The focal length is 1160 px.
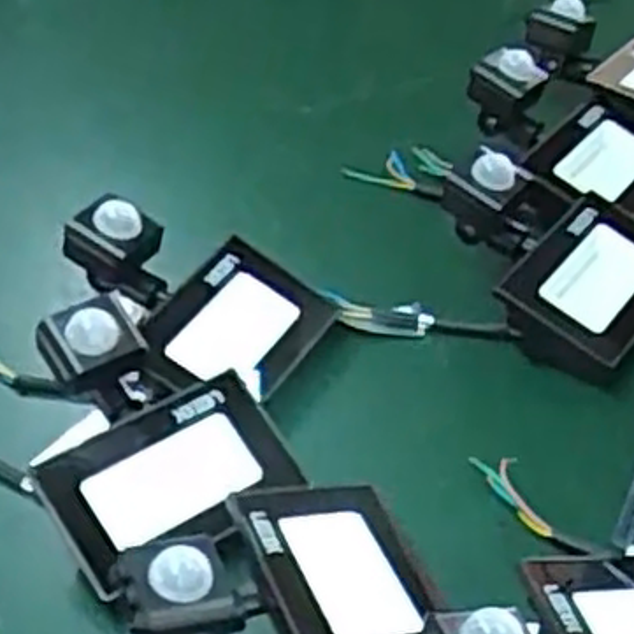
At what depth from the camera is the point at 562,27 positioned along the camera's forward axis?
77.4cm

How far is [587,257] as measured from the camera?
63.2 centimetres

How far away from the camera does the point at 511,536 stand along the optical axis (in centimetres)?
53.0

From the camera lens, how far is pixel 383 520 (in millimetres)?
523

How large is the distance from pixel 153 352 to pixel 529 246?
0.686ft

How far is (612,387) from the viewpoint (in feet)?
1.94

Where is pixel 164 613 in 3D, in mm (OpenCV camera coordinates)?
(-57, 110, 430)

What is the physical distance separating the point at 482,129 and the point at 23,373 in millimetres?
307

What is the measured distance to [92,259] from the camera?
2.006 feet

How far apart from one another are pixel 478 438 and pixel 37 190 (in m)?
0.38

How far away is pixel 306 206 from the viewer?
78.9 cm

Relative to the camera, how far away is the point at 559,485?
1.768 feet

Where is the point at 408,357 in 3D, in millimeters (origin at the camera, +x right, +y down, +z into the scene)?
(51, 22, 643)

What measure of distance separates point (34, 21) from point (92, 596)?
717mm

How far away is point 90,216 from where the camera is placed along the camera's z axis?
614mm

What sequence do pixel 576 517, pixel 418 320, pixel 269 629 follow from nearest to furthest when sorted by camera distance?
pixel 269 629 < pixel 576 517 < pixel 418 320

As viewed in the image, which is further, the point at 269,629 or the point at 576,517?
the point at 576,517

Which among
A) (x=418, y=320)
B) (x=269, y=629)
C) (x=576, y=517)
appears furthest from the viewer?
(x=418, y=320)

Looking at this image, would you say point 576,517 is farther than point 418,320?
No

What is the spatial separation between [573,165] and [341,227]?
0.16 meters

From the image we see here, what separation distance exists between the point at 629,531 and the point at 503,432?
105 mm

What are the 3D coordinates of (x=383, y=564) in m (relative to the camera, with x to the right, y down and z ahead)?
(0.029, 0.110, 0.509)
